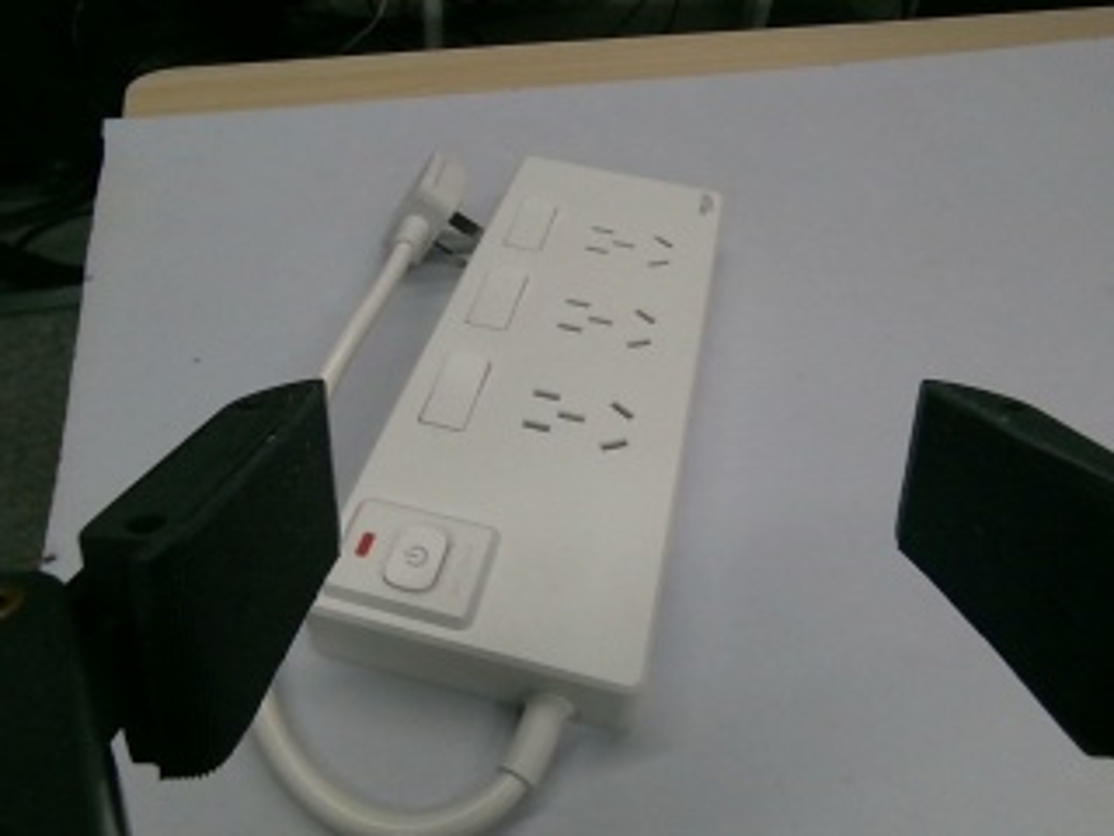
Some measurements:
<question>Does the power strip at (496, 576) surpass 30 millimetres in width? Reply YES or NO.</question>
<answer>YES.</answer>
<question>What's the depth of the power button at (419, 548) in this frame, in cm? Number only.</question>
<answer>18.8</answer>
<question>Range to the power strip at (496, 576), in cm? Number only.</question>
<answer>18.7</answer>
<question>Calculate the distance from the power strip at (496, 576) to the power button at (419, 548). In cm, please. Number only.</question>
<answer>2.0</answer>
